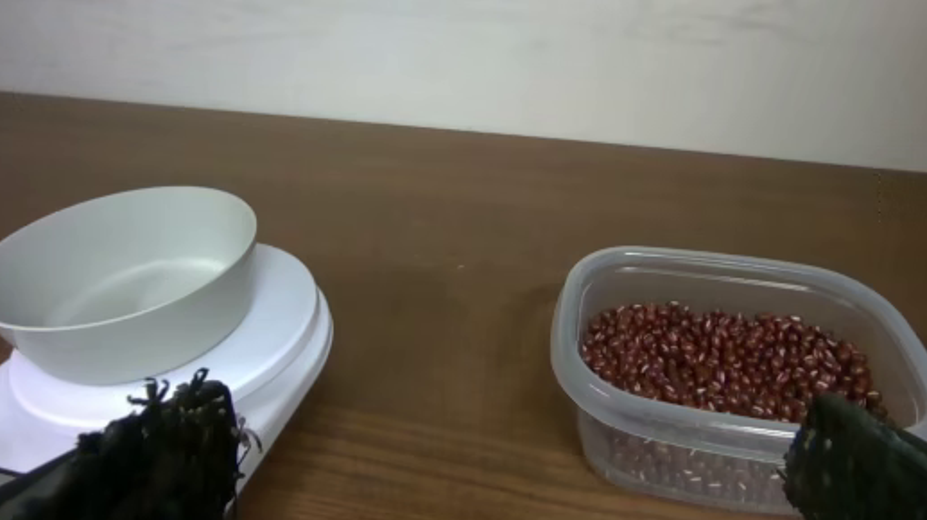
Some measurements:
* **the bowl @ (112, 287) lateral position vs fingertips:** left 228 millimetres
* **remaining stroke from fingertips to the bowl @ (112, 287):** 196 millimetres
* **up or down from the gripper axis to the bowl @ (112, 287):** down
